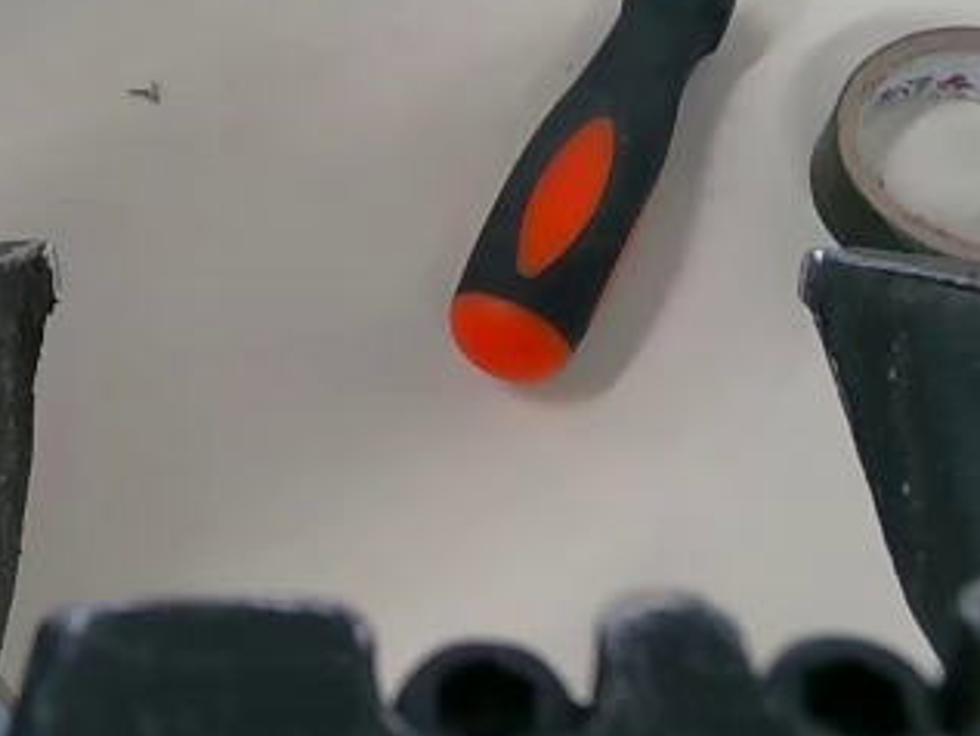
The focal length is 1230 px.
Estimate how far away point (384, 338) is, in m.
0.229
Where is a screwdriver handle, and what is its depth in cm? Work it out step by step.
Position in the image: (564, 221)
Endpoints: (536, 135), (650, 192)
Span in pixels = sqrt((650 - 536)**2 + (192 - 135)**2) = 127 px
Real span ~ 2.3 cm
Distance from the camera = focal length * real span / span in pixels = 1230 * 2.3 / 127 = 22.3 cm
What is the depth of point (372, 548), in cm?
21.2
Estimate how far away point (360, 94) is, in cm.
25.1
